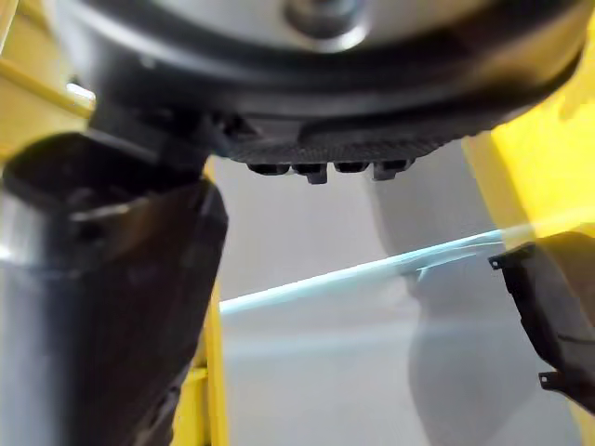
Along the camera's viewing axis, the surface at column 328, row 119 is 5.5 centimetres out.
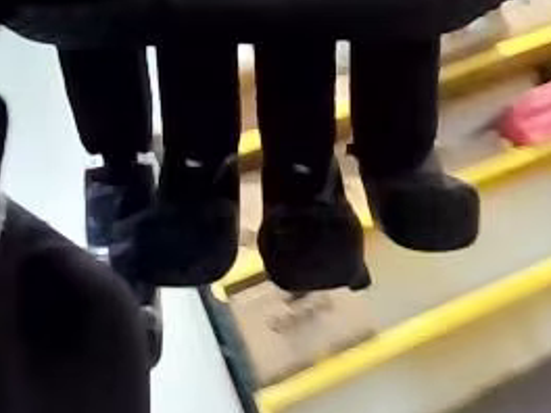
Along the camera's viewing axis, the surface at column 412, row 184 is 12.9 centimetres out.
